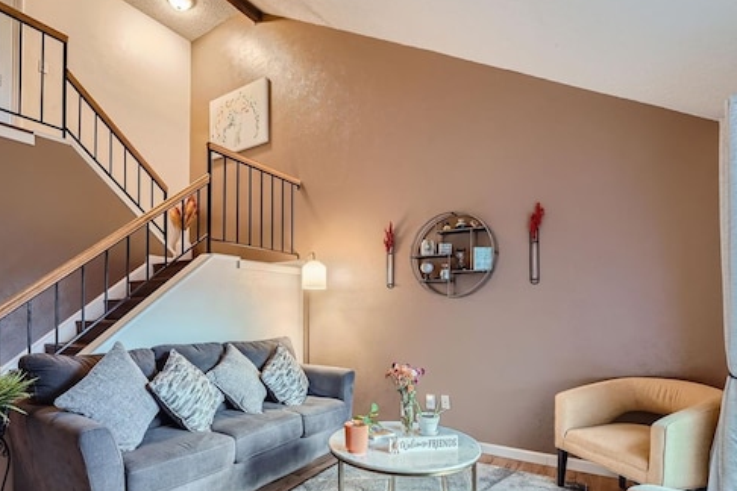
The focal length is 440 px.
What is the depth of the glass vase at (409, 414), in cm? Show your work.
Opposite edges: (408, 390), (409, 433)
Physical size ≈ 24.4 cm
Size in the image = √((409 - 408)² + (433 - 390)²) = 43 px
Depth = focal length · physical size / size in the image = 440 · 24.4 / 43 = 249.7 cm
